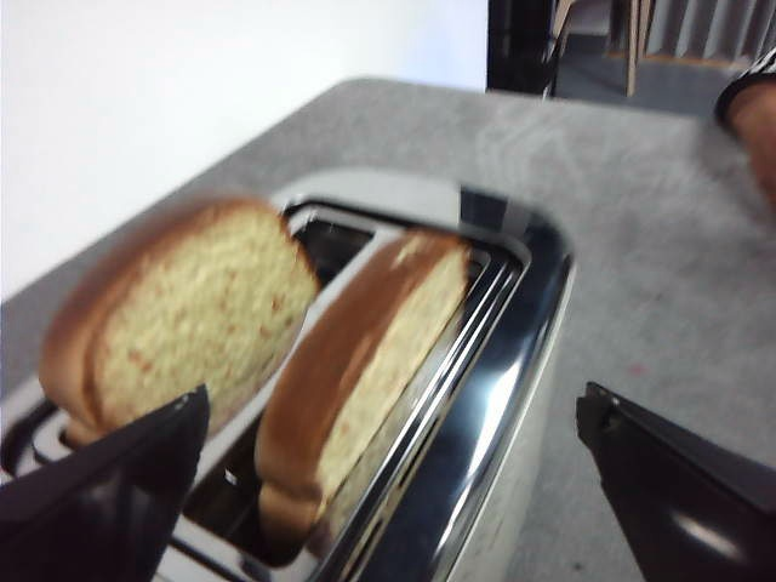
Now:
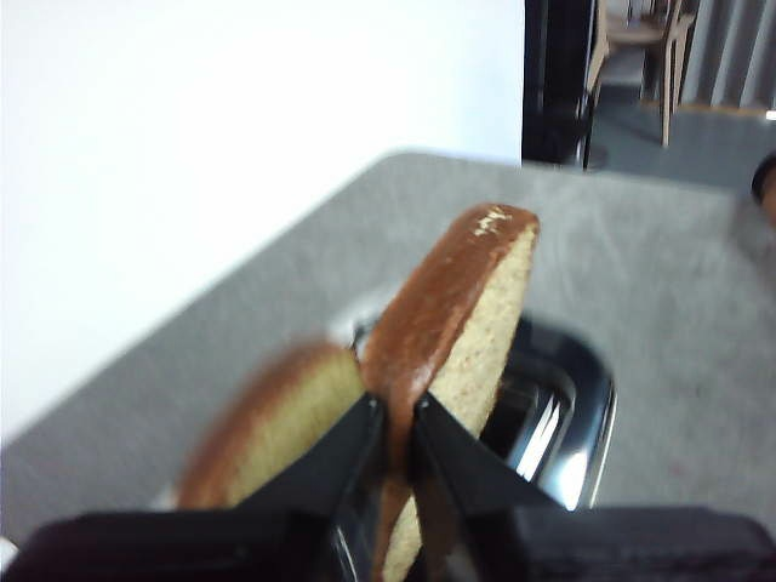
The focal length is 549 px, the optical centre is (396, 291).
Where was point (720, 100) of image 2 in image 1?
[684, 51]
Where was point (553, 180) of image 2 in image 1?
[517, 106]
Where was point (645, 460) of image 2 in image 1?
[604, 365]
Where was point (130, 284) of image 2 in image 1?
[58, 201]
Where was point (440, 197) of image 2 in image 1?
[400, 121]
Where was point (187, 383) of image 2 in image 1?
hidden
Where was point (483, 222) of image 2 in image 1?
moved
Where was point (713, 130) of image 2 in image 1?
[676, 81]
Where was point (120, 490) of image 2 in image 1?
hidden
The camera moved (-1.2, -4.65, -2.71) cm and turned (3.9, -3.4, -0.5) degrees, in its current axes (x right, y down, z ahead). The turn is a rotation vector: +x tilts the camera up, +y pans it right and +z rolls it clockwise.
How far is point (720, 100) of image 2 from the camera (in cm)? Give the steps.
Match in image 1: (684, 51)
Lens distortion: small
Without the rotation = (684, 51) rotated by (-3.9, 3.4, 0.5) degrees = (720, 90)
Shift in y = 90 - 100 = -10 px
Pixels from centre = 90 - 291 = -201 px
Depth = (focal length * move down - pixels from centre * move ahead) / shift = (549 * (-4.65) - (-201) * (-2.71)) / (-10) = (-2552.85 - 544.71) / (-10) = -3097.56 / (-10) = 309.8 cm
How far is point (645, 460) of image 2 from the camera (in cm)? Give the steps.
Match in image 1: (604, 365)
Lens distortion: small
Without the rotation = (604, 365) rotated by (-3.9, 3.4, 0.5) degrees = (644, 408)
Shift in y = 408 - 460 = -52 px
Pixels from centre = 408 - 291 = 117 px
Depth = (focal length * move down - pixels from centre * move ahead) / shift = (549 * (-4.65) - 117 * (-2.71)) / (-52) = (-2552.85 - (-317.07)) / (-52) = -2235.78 / (-52) = 43.0 cm
